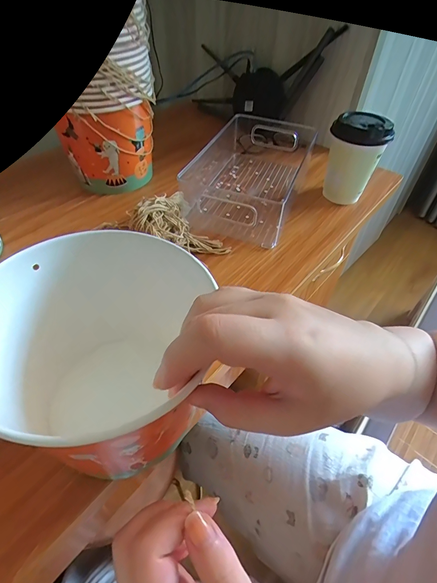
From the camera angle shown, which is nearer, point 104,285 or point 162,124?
point 104,285

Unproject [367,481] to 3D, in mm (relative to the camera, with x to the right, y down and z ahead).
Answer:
(192, 245, 415)

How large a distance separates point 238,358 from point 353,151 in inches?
17.35

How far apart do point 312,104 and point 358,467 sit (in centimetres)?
65.6

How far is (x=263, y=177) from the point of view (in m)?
0.585

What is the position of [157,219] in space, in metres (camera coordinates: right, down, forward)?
(-0.072, -0.085, 0.388)

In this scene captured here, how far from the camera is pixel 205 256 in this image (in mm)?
444

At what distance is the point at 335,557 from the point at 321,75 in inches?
29.95

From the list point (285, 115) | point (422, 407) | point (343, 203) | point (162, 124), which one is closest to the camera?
point (422, 407)

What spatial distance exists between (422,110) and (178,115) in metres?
1.037

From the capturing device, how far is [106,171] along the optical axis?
51.2 cm

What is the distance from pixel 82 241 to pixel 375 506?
0.437 meters

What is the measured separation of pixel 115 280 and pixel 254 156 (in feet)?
1.490

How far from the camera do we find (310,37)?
599mm

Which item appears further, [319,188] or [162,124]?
[162,124]

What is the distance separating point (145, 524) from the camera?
17.5 centimetres

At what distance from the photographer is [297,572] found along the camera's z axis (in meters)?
0.414

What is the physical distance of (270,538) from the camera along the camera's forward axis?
0.445 metres

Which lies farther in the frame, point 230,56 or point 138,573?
point 230,56

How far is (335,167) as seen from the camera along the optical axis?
0.515 m

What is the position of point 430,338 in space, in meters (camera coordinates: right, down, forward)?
(0.222, 0.049, 0.340)

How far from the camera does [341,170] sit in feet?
1.685

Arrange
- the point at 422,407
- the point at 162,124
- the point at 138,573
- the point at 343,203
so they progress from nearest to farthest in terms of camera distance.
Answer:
the point at 138,573 → the point at 422,407 → the point at 343,203 → the point at 162,124
